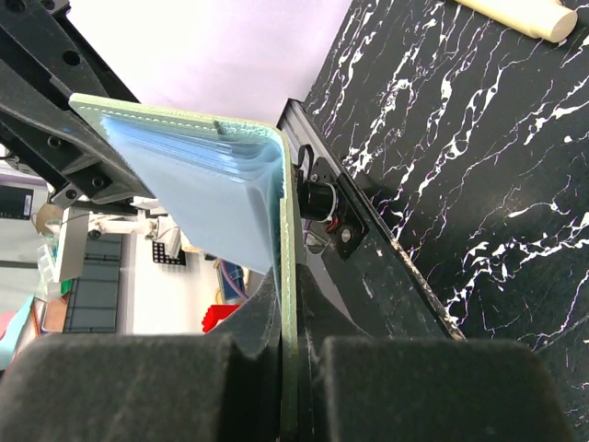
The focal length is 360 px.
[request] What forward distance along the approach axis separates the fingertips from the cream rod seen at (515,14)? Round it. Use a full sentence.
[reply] Moving straight along its axis, the tool tip reaches the level of the cream rod seen at (515,14) after 29 centimetres.
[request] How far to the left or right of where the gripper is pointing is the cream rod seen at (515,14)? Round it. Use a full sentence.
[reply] Seen from the wrist camera, the cream rod seen at (515,14) is offset from the fingertips by 21 centimetres right.
